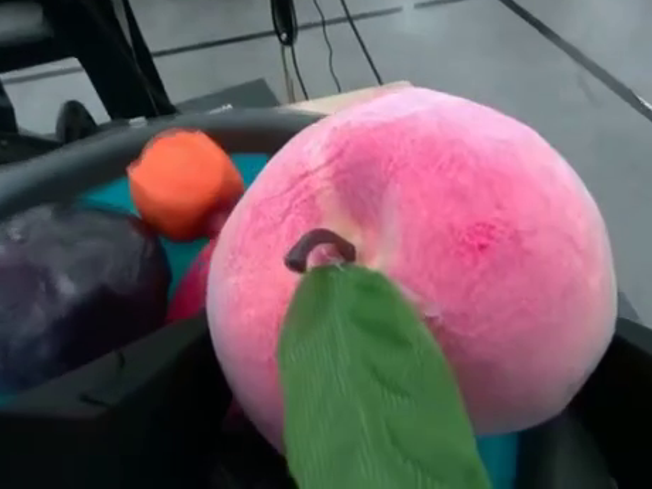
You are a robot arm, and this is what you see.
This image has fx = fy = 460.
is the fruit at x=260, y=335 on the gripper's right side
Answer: No
